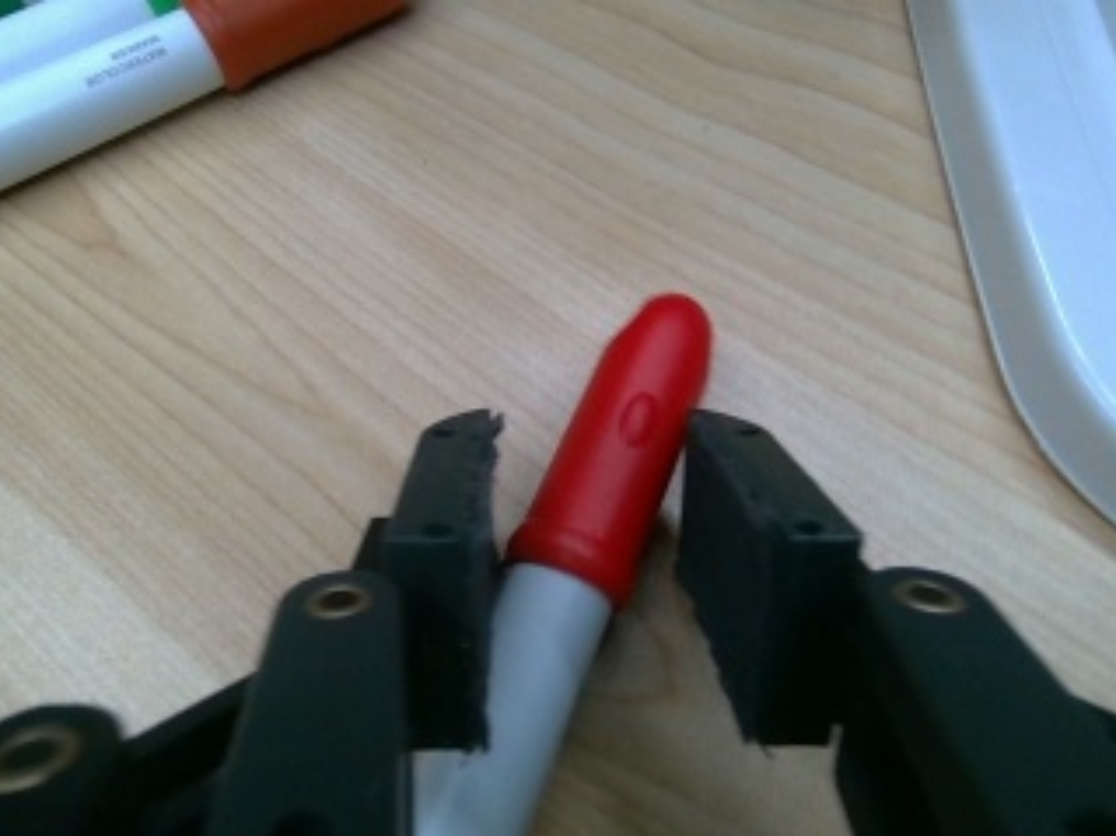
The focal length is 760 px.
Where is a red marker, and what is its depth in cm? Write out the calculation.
Location: (575, 543)
Edges: (507, 546), (626, 597)
Size in pixels = √((626 − 507)² + (597 − 546)²) = 129 px
Actual size ≈ 1.5 cm
Depth = focal length × actual size ÷ size in pixels = 760 × 1.5 ÷ 129 = 8.8 cm
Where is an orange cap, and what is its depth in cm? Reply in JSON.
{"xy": [267, 43], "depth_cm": 14.3}
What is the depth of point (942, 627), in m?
0.06
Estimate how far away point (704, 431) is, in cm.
8.6
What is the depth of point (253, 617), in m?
0.11
